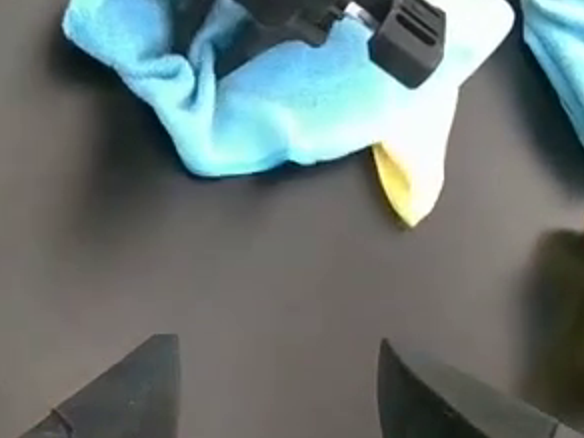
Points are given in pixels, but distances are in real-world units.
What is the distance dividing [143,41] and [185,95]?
0.104ft

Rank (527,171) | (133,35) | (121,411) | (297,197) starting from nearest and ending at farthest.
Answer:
1. (121,411)
2. (133,35)
3. (297,197)
4. (527,171)

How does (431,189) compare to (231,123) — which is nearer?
(231,123)

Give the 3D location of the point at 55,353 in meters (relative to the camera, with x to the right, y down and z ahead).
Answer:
(-0.100, 0.056, 0.261)

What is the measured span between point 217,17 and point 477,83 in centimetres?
22.1

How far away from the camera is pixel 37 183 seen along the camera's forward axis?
284mm

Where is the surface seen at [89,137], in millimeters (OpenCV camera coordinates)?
(-98, -40, 306)

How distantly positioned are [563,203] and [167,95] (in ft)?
0.971

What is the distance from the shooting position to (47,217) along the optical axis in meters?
0.280

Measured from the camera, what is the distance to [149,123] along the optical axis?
1.067ft

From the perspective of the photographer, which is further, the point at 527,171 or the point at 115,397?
the point at 527,171

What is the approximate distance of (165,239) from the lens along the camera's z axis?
0.306m

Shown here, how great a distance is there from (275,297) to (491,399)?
24.3 cm

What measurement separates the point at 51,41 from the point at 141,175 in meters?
0.081

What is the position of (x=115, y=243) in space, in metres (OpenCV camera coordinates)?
(-0.082, 0.011, 0.292)

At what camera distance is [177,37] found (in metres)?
0.318

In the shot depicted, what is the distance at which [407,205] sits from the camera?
385 millimetres

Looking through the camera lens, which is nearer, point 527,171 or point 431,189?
point 431,189

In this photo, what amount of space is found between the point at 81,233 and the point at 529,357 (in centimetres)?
27.1

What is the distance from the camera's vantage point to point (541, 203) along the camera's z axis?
0.455 meters

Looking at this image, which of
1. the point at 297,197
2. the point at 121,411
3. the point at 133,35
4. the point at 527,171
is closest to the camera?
the point at 121,411

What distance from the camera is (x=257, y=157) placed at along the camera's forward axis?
13.29 inches

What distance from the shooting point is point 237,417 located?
291mm
